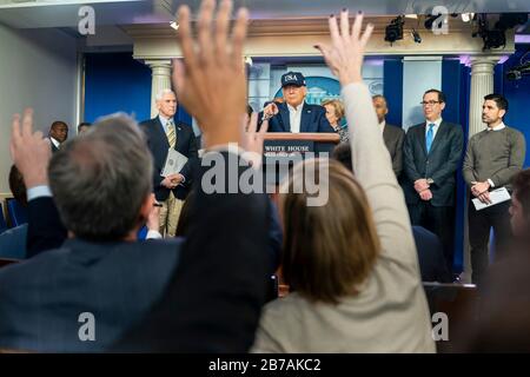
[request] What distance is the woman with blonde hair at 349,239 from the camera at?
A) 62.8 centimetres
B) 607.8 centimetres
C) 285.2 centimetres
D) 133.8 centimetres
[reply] C)
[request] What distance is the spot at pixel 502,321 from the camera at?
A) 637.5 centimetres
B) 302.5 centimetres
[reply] B)
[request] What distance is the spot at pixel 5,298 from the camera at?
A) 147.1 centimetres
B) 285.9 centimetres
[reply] B)
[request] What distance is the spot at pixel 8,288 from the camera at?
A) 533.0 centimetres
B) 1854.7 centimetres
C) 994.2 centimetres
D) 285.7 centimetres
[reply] D)
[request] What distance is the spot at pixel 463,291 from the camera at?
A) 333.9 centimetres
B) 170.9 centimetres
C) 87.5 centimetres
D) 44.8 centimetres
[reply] A)
